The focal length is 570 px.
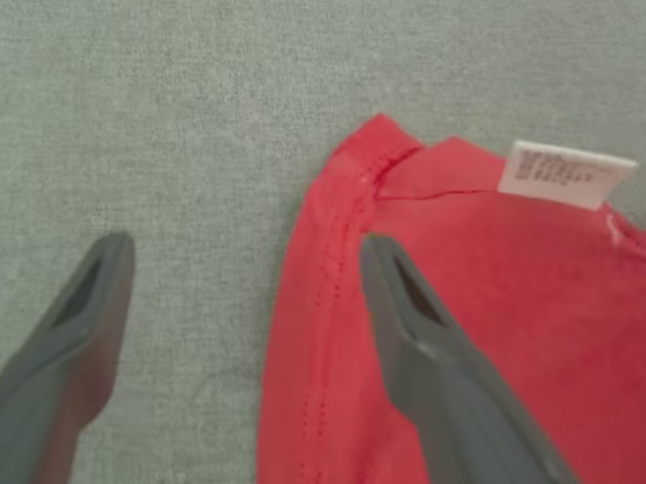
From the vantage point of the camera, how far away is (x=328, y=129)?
199 millimetres

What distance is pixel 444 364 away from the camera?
0.265ft

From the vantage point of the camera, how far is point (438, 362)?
0.081 metres

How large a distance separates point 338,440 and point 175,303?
5.9 cm

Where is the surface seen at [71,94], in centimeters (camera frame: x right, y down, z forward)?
(-8.6, -5.1, 18.0)

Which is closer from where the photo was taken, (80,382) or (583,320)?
(80,382)

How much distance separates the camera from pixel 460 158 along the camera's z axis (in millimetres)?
206

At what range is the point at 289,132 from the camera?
0.194m

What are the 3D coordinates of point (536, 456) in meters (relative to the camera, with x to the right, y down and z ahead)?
(0.025, 0.025, 0.070)

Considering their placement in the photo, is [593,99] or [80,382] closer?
[80,382]

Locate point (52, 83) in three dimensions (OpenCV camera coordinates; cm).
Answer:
(-9.3, -5.5, 18.0)

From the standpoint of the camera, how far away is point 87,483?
0.452 feet

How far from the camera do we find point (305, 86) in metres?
0.205

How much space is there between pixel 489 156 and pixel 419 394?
0.144 metres

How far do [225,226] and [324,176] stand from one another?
0.036 m

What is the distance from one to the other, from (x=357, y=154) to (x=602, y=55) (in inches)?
5.17

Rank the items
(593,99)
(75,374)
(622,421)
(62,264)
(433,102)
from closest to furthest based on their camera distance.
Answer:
1. (75,374)
2. (62,264)
3. (622,421)
4. (433,102)
5. (593,99)

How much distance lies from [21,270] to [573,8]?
252mm

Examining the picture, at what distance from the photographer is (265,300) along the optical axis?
0.168m

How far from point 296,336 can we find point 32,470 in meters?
0.104

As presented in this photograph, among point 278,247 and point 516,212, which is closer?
point 278,247

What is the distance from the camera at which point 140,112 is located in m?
0.183

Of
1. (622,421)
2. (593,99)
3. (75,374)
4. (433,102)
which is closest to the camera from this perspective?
(75,374)
